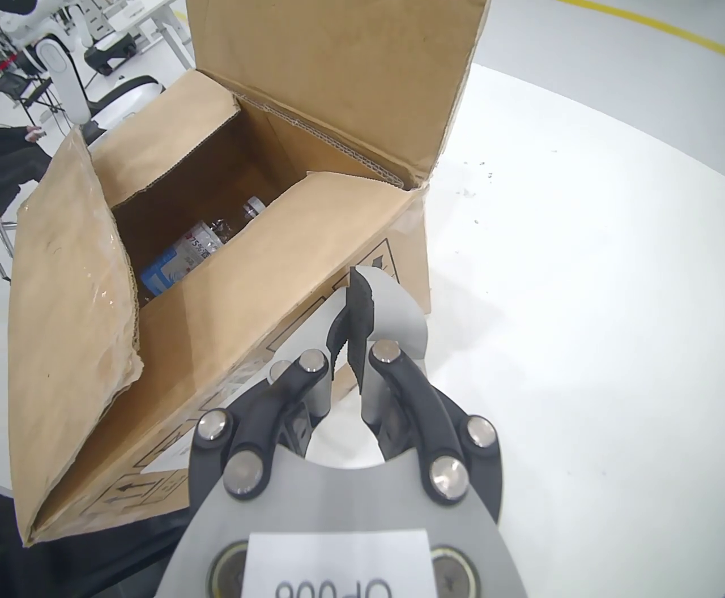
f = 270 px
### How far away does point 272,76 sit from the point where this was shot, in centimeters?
Somewhere near 17.8 cm.

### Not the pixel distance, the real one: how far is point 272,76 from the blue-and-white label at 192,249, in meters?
They're about 0.189 m apart.

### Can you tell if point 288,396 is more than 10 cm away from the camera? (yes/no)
No

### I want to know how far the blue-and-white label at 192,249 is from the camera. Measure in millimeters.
288 mm, roughly.

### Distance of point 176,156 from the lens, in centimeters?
About 20.5 cm from the camera.

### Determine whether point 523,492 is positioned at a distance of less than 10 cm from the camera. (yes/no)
No

